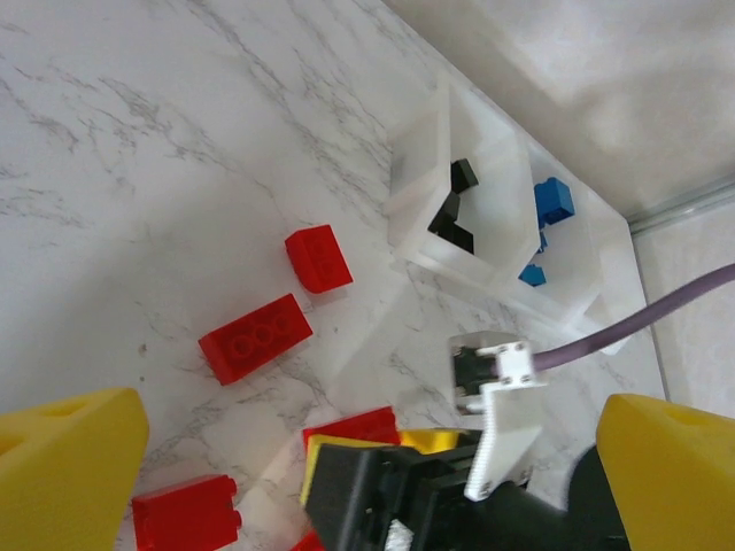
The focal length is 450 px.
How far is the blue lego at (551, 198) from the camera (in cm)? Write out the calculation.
True size ≈ 4.8 cm
Edge pixels: (547, 180), (557, 221)
Apparent size = √((557 − 547)² + (221 − 180)²) = 42 px
Depth = focal length × true size / apparent size = 450 × 4.8 / 42 = 51.4 cm
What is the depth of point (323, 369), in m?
0.32
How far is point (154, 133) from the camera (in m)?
0.30
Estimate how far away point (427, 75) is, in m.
0.56
